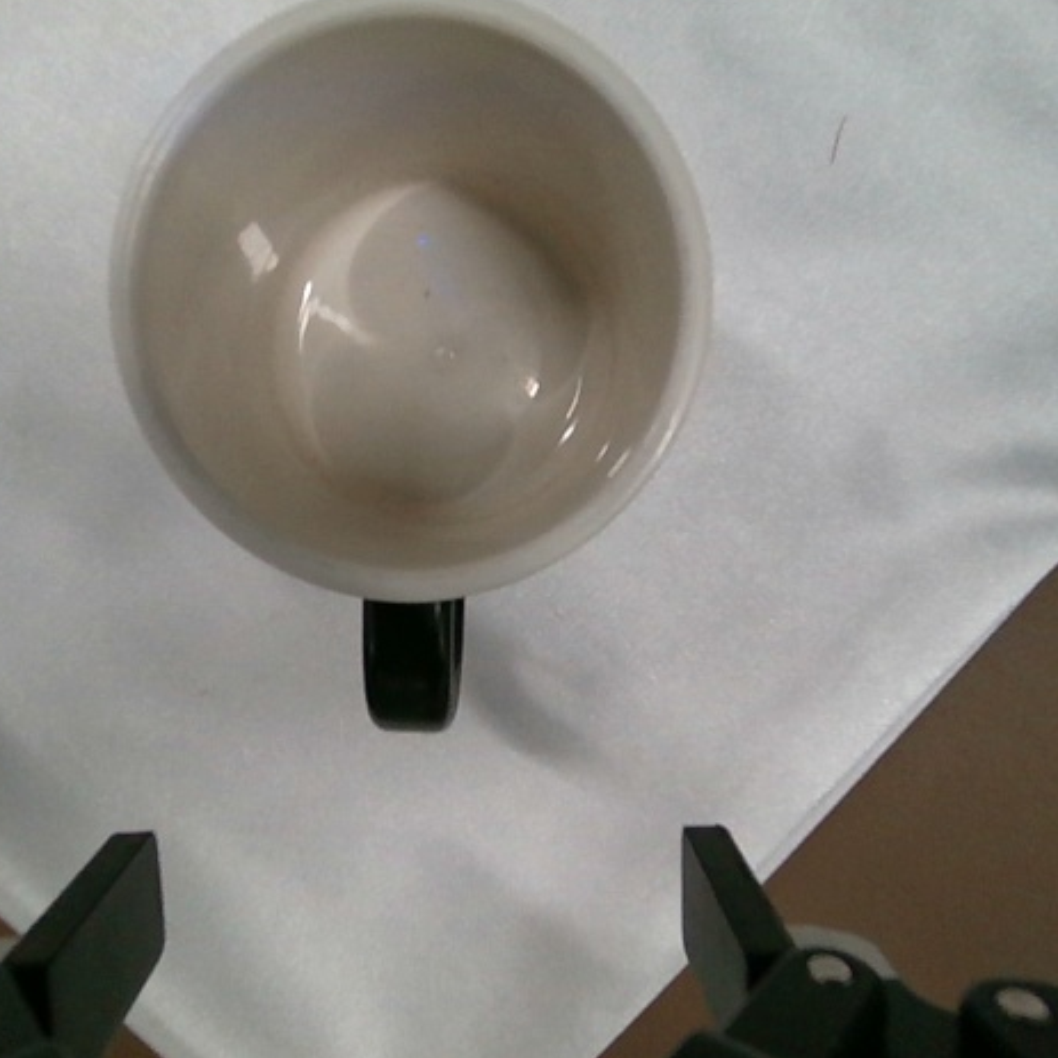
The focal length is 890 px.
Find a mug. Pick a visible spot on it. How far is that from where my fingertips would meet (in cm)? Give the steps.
Where the fingertips would meet: pixel (424, 839), depth ≈ 16.4 cm
Mug: pixel (414, 261), depth ≈ 21.9 cm
Ahead = object depth - fingertip depth = 21.9 - 16.4 = 5.5 cm
Right of the fingertips ≈ -0.6 cm
Down from the fingertips ≈ -12.3 cm
Distance = √(ahead² + right² + down²) = √(5.5² + (-0.6)² + (-12.3)²) = 13.5 cm
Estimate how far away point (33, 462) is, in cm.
22.3
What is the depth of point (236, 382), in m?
0.199
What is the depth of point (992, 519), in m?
0.215
